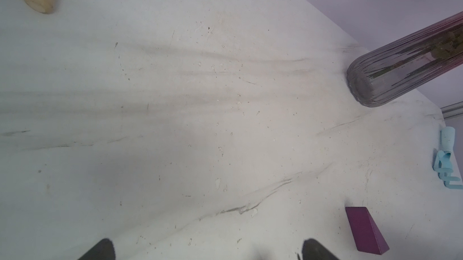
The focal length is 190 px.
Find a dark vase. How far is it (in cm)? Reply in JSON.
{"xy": [394, 68], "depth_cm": 34.7}
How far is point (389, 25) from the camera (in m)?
0.44
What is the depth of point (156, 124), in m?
0.20
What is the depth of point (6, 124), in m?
0.14
